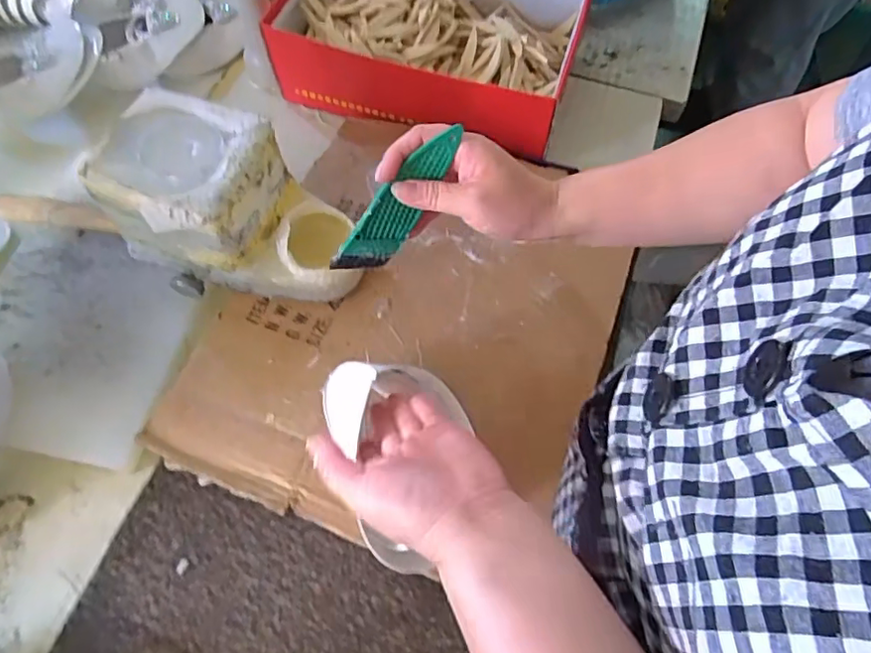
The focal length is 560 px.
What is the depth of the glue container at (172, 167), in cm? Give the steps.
Opposite edges: (90, 155), (276, 220)
True size ≈ 16.4 cm
Size in the image = √((276 - 90)² + (220 - 155)²) = 197 px
Distance = focal length · true size / size in the image = 560 · 16.4 / 197 = 46.6 cm
